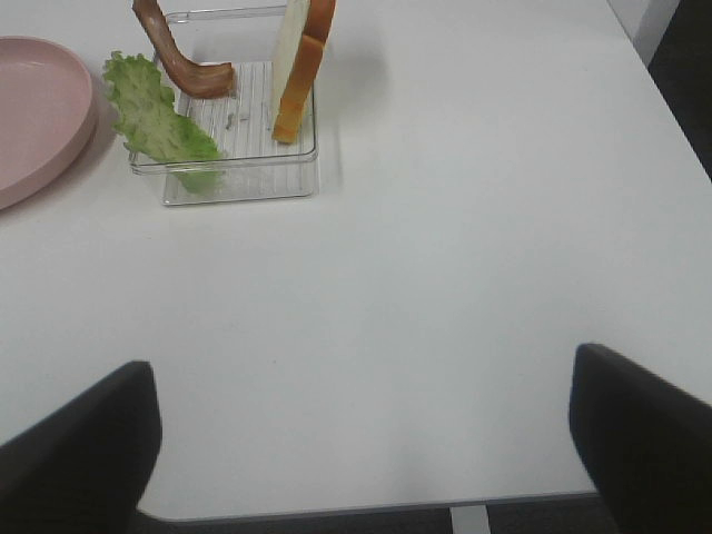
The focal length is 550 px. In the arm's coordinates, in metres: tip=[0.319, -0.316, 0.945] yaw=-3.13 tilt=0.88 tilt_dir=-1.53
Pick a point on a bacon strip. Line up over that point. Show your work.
Bacon strip: at (198, 80)
Spot straight below the gripper: (358, 494)
Error right in the image ~ -0.137 m
Error up in the image ~ 0.335 m
Image right, in the arm's axes = (cos(yaw), sin(yaw)) = (cos(-3.13), sin(-3.13)) = (-1.000, -0.012)
Image up, in the arm's axes = (-sin(yaw), cos(yaw)) = (0.012, -1.000)
Move = error right * image right + error up * image up = -0.137 * (-1.000, -0.012) + 0.335 * (0.012, -1.000) = (0.141, -0.333) m
Target = tip + move = (0.319, -0.316) + (0.141, -0.333) = (0.460, -0.649) m
Distance to move = sqrt(0.141**2 + (-0.333)**2) = 0.362 m
Lined up before the move (within 0.02 m)? 0.362 >= 0.02, so no
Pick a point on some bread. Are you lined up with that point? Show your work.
Bread: at (305, 28)
Spot straight below the gripper: (358, 494)
Error right in the image ~ -0.034 m
Error up in the image ~ 0.281 m
Image right, in the arm's axes = (cos(yaw), sin(yaw)) = (cos(-3.13), sin(-3.13)) = (-1.000, -0.012)
Image up, in the arm's axes = (-sin(yaw), cos(yaw)) = (0.012, -1.000)
Move = error right * image right + error up * image up = -0.034 * (-1.000, -0.012) + 0.281 * (0.012, -1.000) = (0.037, -0.281) m
Target = tip + move = (0.319, -0.316) + (0.037, -0.281) = (0.356, -0.597) m
Distance to move = sqrt(0.037**2 + (-0.281)**2) = 0.283 m
Lined up (within 0.02 m)? 0.283 >= 0.02, so no
